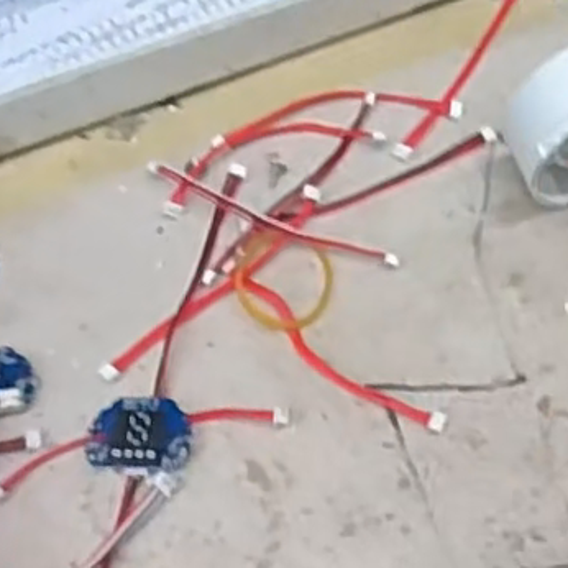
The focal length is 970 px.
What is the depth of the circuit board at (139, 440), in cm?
27.5
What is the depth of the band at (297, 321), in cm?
30.0
